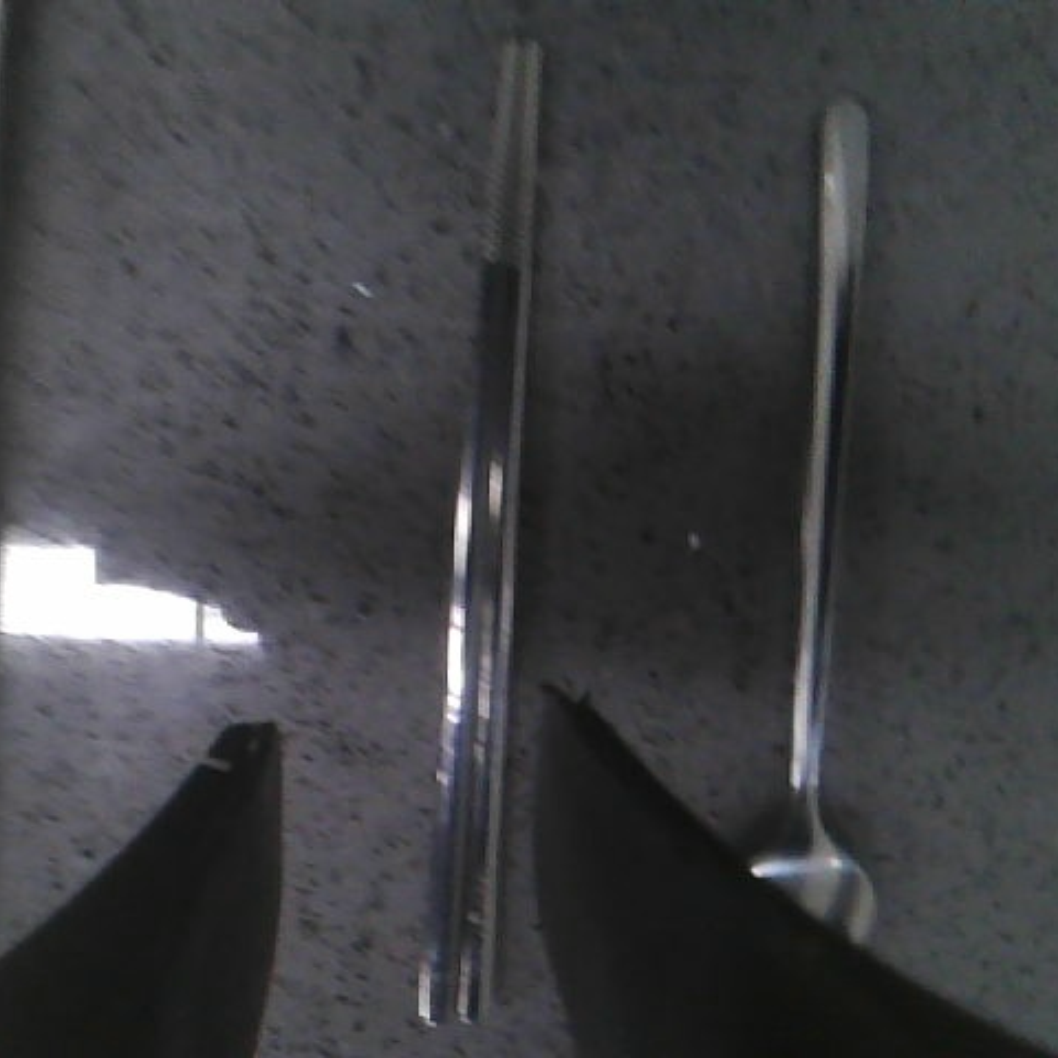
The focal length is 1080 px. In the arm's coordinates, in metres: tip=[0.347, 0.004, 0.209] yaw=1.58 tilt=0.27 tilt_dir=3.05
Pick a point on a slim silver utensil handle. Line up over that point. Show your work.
Slim silver utensil handle: at (845, 126)
Where the gripper would land: (402, 629)
Offset right in the picture ≈ 0.083 m
Offset up in the picture ≈ 0.091 m
Picture right, in the arm's axes = (cos(yaw), sin(yaw)) = (cos(1.58), sin(1.58)) = (-0.009, 1.000)
Picture up, in the arm's axes = (-sin(yaw), cos(yaw)) = (-1.000, -0.009)
Move = offset right × picture right + offset up × picture up = 0.083 × (-0.009, 1.000) + 0.091 × (-1.000, -0.009) = (-0.092, 0.082) m
Target = tip + move = (0.347, 0.004) + (-0.092, 0.082) = (0.255, 0.086) m
Distance to move = √((-0.092)² + 0.082²) = 0.123 m
Lined up before the move (within 0.02 m)? 0.123 ≥ 0.02, so no
